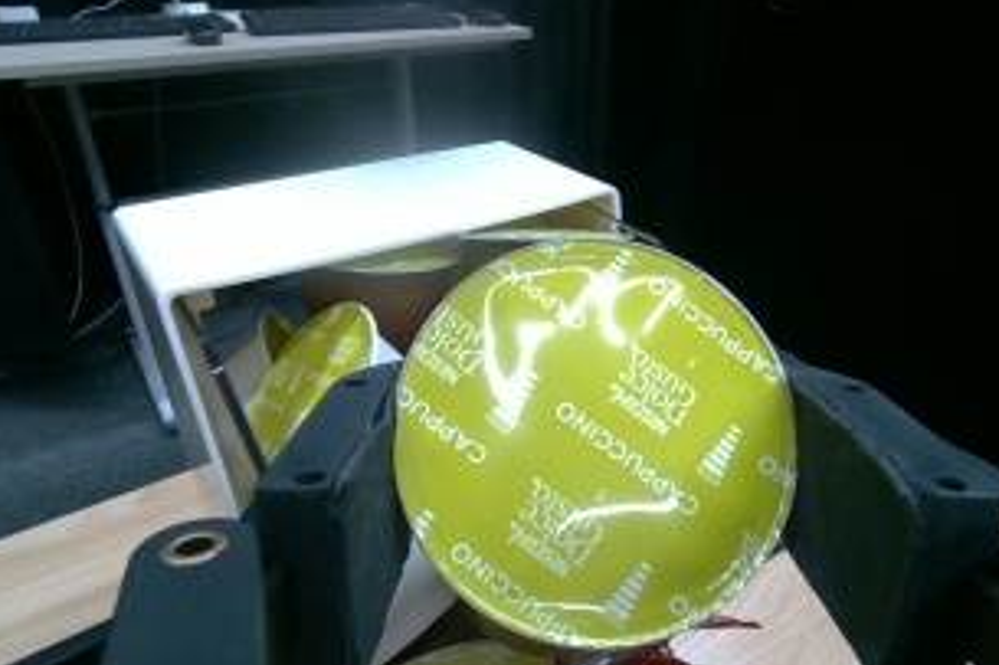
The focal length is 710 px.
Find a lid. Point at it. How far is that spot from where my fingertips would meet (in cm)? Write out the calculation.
Where the fingertips would meet: pixel (584, 424), depth ≈ 11.4 cm
Lid: pixel (594, 434), depth ≈ 9.1 cm
Ahead = object depth − fingertip depth = 9.1 − 11.4 = -2.3 cm
Right of the fingertips ≈ -0.1 cm
Down from the fingertips ≈ 0.0 cm
Distance = √(ahead² + right² + down²) = √((-2.3)² + (-0.1)² + 0.0²) = 2.3 cm
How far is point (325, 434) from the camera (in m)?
0.080
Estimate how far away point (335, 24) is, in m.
1.390
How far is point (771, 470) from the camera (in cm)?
9.1
